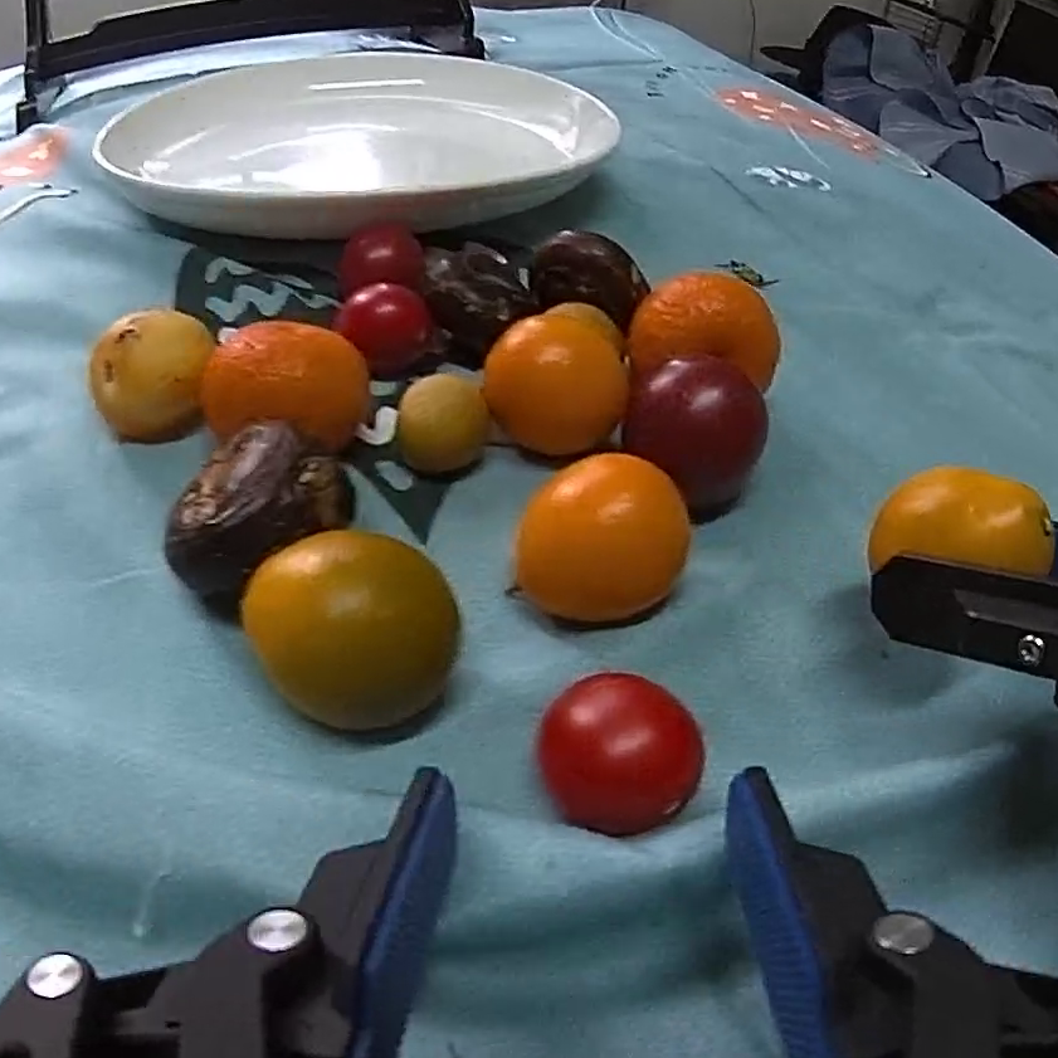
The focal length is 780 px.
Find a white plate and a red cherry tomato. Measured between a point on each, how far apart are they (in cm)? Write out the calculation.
White plate: pixel (318, 145), depth ≈ 33.5 cm
Red cherry tomato: pixel (619, 746), depth ≈ 13.1 cm
Gap in the image plane ≈ 29.3 cm
Depth gap = 33.5 − 13.1 = 20.4 cm
Total distance = √(gap in the image plane² + depth gap²) = √(29.3² + 20.4²) = 35.7 cm
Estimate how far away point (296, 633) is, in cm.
12.8
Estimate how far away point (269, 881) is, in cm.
11.2
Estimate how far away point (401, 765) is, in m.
0.144
